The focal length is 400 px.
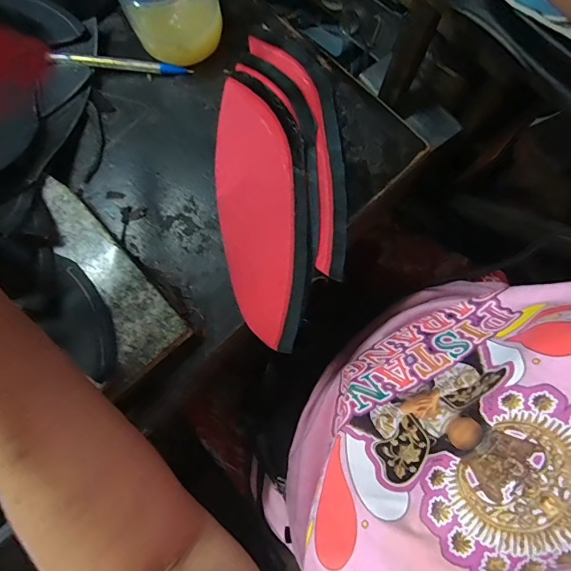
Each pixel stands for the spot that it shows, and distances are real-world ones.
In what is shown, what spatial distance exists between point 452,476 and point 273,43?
0.363 m

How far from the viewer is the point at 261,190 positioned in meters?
0.314

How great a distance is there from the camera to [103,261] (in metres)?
0.300

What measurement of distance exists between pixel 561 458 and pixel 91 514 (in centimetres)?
24.1

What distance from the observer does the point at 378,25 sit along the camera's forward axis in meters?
0.872

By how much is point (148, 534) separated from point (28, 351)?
0.402 ft

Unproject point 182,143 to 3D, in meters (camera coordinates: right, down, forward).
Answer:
(-0.088, -0.120, 0.339)

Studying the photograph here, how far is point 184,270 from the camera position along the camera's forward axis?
0.316 meters

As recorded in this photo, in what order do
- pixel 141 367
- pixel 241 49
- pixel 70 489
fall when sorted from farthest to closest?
pixel 241 49 → pixel 141 367 → pixel 70 489

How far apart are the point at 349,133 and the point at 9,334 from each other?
10.97 inches

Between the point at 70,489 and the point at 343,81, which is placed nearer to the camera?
the point at 70,489

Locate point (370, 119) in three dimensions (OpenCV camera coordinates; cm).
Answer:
(7.2, -14.1, 34.1)

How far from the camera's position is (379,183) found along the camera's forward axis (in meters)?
0.323

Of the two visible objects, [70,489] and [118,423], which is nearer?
[70,489]

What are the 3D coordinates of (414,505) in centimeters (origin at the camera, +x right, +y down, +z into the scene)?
(7.3, 12.5, 22.8)

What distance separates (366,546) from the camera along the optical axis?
222 mm

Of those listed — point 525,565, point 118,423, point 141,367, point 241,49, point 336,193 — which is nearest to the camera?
point 525,565

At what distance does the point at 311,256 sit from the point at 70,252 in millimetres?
182

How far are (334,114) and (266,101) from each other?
0.058 meters

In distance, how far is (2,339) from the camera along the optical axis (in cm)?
19.9

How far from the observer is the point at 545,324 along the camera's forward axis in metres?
0.264

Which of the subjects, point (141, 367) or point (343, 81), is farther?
point (343, 81)

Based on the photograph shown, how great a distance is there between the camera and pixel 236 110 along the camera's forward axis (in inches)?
13.12
